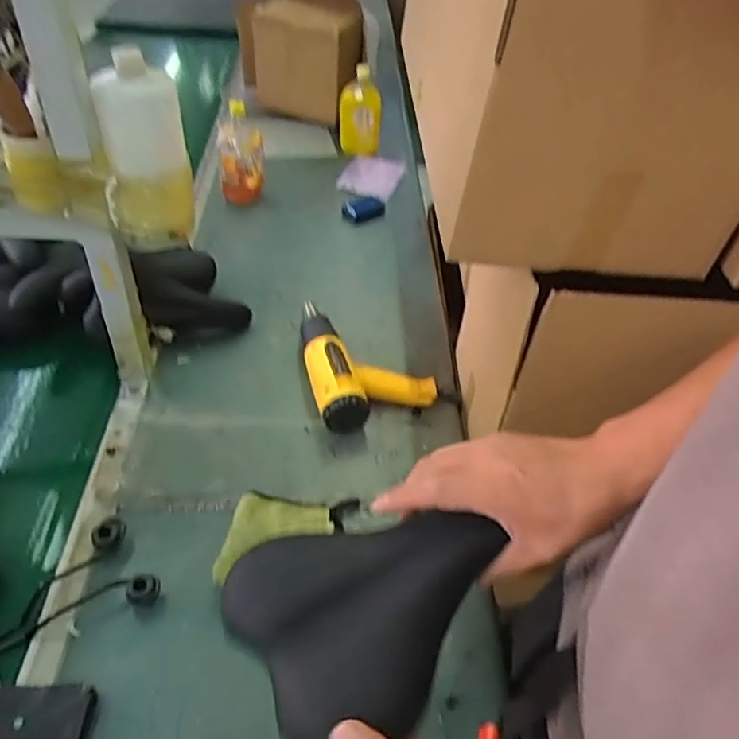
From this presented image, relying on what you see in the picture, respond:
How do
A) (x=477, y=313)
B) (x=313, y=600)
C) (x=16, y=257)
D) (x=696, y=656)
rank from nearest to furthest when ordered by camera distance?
1. (x=696, y=656)
2. (x=313, y=600)
3. (x=477, y=313)
4. (x=16, y=257)

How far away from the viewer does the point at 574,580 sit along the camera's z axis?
54.1 cm

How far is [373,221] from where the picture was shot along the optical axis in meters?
1.40

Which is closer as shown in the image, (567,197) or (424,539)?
(424,539)

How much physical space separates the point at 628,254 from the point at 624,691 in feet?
1.57

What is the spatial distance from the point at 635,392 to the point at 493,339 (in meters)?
0.28

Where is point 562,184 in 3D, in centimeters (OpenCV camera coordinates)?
(19.0, -18.1, 59.5)

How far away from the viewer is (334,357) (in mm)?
929

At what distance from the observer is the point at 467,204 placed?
0.60 meters

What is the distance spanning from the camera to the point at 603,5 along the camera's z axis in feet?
1.51

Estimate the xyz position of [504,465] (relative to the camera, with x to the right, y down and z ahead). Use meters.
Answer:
(0.095, 0.068, 0.424)

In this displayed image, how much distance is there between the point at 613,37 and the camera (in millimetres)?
484

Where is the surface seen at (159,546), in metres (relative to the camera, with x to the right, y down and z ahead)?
(-0.264, 0.223, 0.752)

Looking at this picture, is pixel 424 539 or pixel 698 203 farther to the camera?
pixel 698 203

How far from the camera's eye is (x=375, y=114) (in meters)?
1.55

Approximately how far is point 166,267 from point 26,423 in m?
0.37

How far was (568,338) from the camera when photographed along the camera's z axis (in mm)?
659

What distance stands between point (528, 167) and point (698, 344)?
27.1 centimetres

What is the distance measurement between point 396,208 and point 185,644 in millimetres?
1043

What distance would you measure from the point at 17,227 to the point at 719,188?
81.5 cm

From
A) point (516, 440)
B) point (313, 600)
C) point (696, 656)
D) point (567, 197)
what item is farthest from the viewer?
point (567, 197)

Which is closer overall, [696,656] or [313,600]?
[696,656]

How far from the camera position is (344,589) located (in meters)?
0.40
